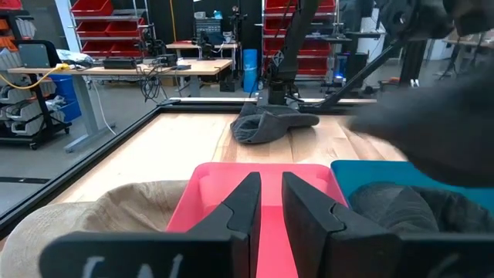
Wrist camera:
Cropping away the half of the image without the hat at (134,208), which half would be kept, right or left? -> Left.
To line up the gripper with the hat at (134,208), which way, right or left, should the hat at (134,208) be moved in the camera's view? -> Right.
